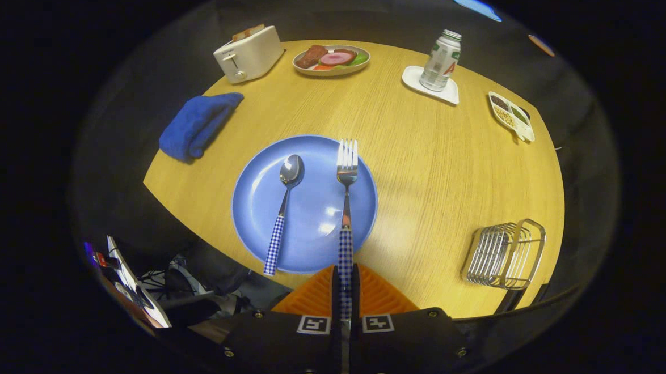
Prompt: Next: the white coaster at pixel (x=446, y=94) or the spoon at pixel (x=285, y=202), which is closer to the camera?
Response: spoon

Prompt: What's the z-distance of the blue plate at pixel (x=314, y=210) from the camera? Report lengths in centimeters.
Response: 25.1

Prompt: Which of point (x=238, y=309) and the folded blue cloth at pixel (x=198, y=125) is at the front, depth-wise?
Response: folded blue cloth at pixel (x=198, y=125)

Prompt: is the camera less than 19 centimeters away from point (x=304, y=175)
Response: No

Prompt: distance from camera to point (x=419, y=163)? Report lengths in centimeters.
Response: 26.6

